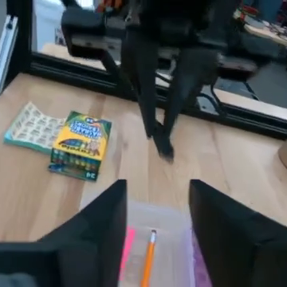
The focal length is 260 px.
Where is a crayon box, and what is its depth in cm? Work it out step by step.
Position in the image: (77, 145)
Edge pixels: (55, 139), (105, 153)
Span in the image = √((105 - 55)² + (153 - 139)²) = 52 px
True span ≈ 7.4 cm
Distance = focal length · true span / span in the image = 260 · 7.4 / 52 = 37.0 cm
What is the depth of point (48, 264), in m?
0.036
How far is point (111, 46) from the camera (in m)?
0.237
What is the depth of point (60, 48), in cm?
65.2
